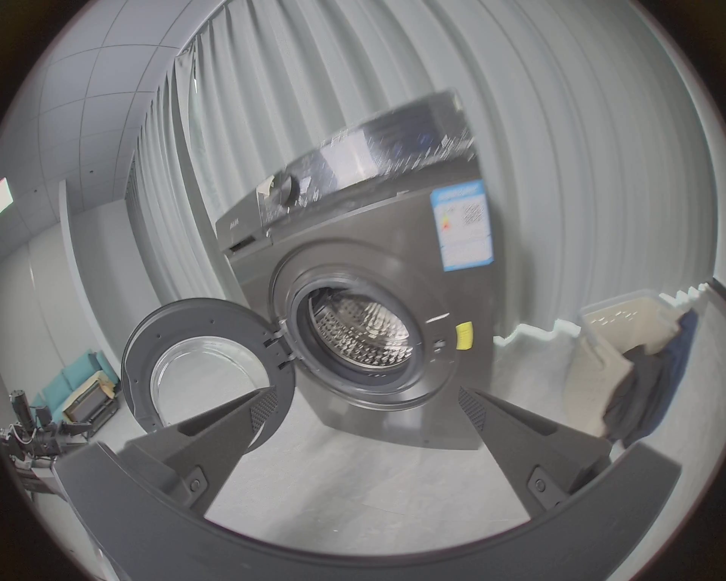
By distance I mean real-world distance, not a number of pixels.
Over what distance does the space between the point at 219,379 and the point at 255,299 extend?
0.228 meters

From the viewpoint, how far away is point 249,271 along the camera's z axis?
445 millimetres

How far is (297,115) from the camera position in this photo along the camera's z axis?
677 mm

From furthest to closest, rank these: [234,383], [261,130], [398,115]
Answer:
[261,130] → [234,383] → [398,115]

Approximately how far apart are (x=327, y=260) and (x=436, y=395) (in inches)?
14.73

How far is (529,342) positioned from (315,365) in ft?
3.194

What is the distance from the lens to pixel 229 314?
15.65 inches

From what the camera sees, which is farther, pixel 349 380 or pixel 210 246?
pixel 210 246

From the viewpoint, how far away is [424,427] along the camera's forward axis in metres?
0.461

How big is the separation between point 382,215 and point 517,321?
0.929 meters

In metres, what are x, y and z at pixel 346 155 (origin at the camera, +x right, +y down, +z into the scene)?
(-0.025, -0.195, 0.249)

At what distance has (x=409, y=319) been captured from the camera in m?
0.340

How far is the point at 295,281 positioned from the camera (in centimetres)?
41.3

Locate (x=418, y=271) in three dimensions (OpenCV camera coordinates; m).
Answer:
(0.084, -0.028, 0.295)

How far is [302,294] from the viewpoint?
0.409 meters

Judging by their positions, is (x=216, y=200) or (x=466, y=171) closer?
(x=466, y=171)

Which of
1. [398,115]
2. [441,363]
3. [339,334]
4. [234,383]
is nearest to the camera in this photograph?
[398,115]

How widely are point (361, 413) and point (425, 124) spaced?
68.1cm

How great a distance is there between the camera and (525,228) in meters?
0.665

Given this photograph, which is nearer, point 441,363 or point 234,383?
point 441,363

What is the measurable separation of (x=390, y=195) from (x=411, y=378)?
14.37 inches

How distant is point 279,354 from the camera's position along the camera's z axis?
1.568 ft

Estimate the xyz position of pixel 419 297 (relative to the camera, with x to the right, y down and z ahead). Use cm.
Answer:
(9.2, 1.3, 31.8)
